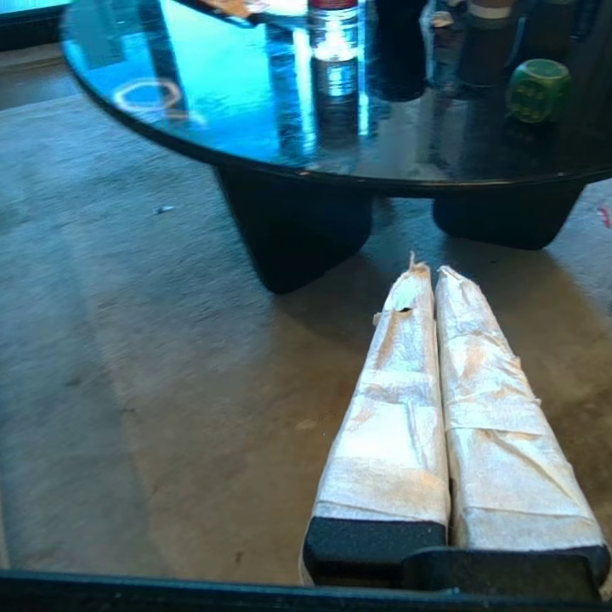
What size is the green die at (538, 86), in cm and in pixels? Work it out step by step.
True size: about 6.8 cm
Endpoints: (521, 121), (552, 60)
Size in pixels = sqrt((552 - 521)^2 + (121 - 60)^2) = 68 px
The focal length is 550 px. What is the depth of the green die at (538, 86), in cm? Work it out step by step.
Depth = focal length * true size / size in pixels = 550 * 6.8 / 68 = 55.0 cm
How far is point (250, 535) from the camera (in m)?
0.737
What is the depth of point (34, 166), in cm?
126.8
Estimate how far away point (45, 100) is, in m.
1.463
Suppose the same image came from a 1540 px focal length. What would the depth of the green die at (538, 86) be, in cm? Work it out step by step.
Depth = focal length * true size / size in pixels = 1540 * 6.8 / 68 = 154.0 cm
